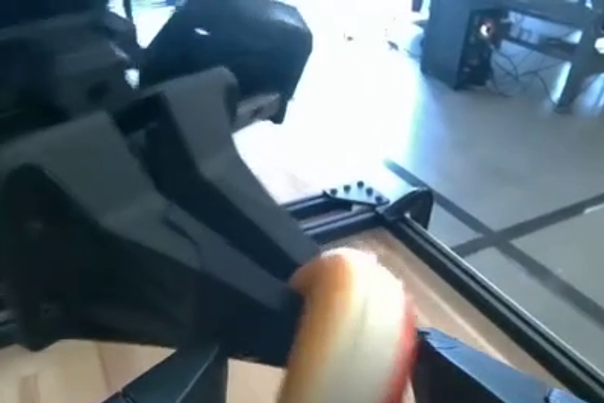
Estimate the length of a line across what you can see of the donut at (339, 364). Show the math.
Actual size ≈ 2.4 cm
Opposite edges: (287, 359), (410, 379)
Apparent size = √((410 − 287)² + (379 − 359)²) = 125 px
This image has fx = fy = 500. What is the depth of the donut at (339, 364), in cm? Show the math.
Depth = focal length × actual size ÷ apparent size = 500 × 2.4 ÷ 125 = 9.6 cm
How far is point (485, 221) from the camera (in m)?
2.134
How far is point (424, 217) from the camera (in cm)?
61.4
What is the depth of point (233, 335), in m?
0.111
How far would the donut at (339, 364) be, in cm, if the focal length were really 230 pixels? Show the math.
Depth = focal length × actual size ÷ apparent size = 230 × 2.4 ÷ 125 = 4.4 cm
